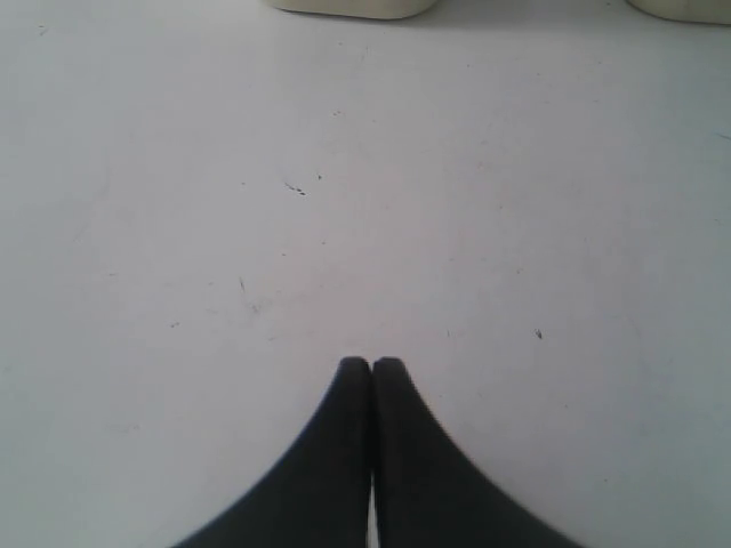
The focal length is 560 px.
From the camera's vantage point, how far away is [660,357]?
9.74 inches

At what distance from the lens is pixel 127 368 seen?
0.784 feet

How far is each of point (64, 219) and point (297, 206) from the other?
0.397 ft

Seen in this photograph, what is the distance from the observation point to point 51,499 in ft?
0.67

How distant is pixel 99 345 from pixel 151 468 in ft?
0.21

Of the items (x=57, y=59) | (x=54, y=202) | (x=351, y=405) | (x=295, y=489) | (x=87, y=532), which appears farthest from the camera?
(x=57, y=59)

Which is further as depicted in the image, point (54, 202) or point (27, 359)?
point (54, 202)

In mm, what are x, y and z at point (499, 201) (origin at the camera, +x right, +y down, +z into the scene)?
(76, -26, 313)

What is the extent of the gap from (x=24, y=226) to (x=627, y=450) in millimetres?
299

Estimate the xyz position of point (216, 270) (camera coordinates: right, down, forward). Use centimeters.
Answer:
(-7.2, 1.0, 27.5)

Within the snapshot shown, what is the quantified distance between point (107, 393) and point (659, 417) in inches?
8.81

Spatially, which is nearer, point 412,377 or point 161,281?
point 412,377

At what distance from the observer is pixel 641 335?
255mm

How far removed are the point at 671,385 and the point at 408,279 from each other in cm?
12.1

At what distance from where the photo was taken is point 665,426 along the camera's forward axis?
22.6 centimetres

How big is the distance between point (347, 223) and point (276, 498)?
23.4 cm

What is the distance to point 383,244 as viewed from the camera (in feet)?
0.95

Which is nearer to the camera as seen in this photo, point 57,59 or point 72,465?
point 72,465

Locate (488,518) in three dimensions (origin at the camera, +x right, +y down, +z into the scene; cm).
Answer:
(1.4, 3.1, 6.4)

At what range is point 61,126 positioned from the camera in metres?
0.35

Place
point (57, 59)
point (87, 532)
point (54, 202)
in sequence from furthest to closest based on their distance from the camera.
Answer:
point (57, 59), point (54, 202), point (87, 532)

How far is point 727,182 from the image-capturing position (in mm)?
327

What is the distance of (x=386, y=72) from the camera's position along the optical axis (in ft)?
1.31
